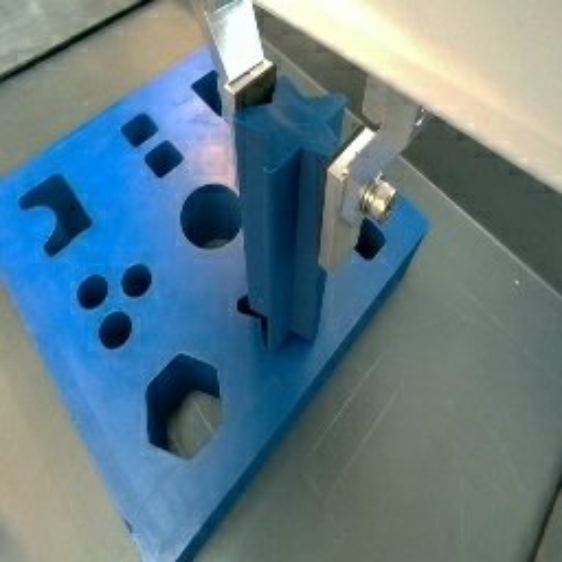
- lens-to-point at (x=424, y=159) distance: 31.7 cm
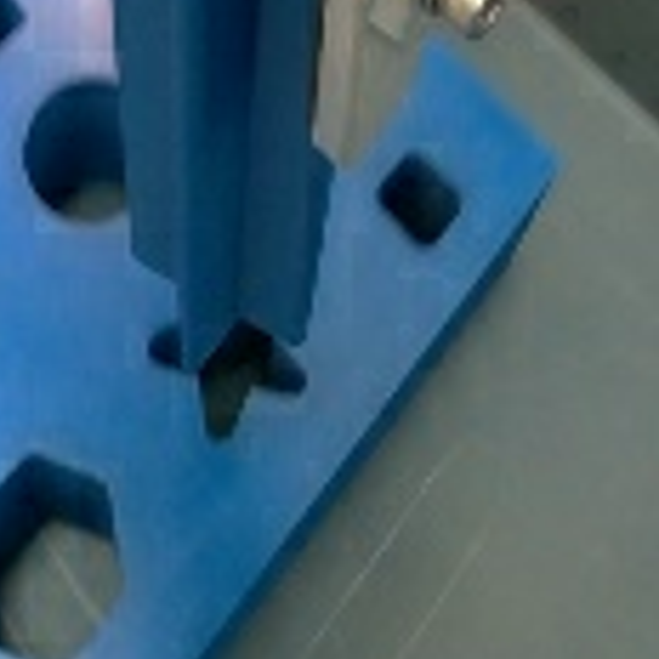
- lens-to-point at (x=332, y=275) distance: 27.3 cm
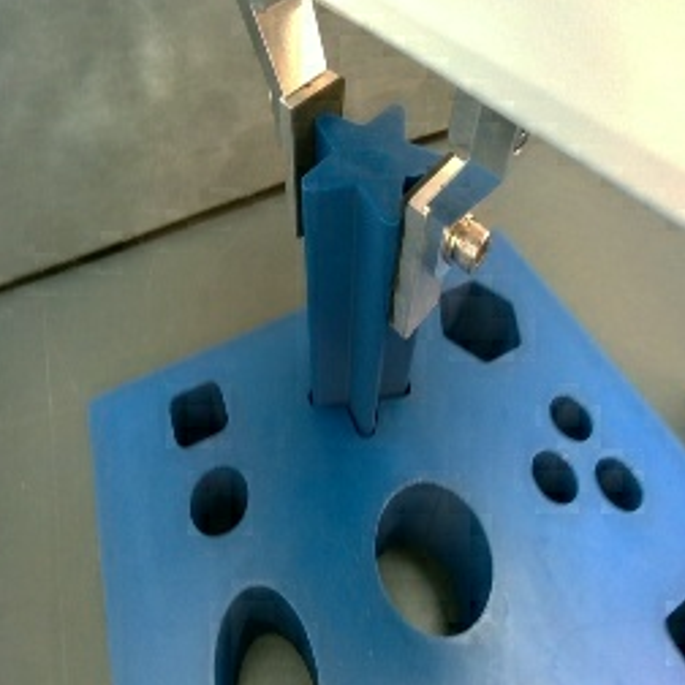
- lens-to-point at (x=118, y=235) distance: 29.6 cm
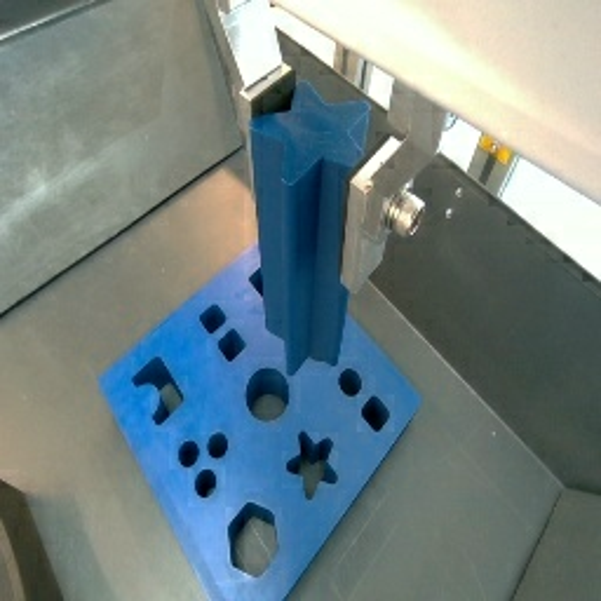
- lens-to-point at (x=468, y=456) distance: 38.5 cm
